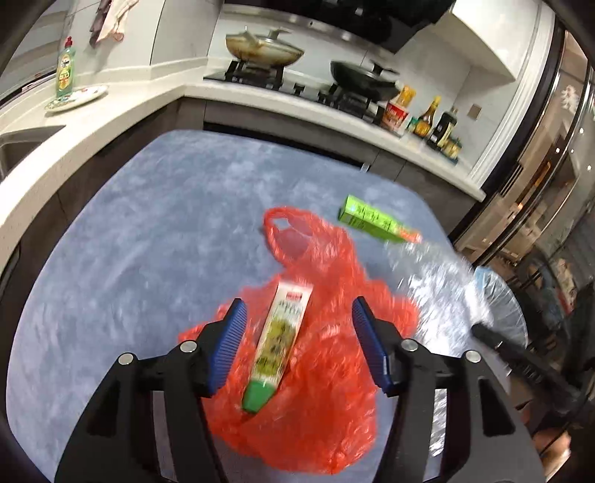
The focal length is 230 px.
- point (384,60) vs the blue table @ (112,242) nearer: the blue table @ (112,242)
- point (266,175) to point (362,244) depth separation: 55 millimetres
- spatial distance point (266,175) to point (362,244): 200 millimetres
- point (459,113) depth (from camera): 962 millimetres
- estimated depth of point (434,320): 181 millimetres
- depth to point (391,191): 505 millimetres
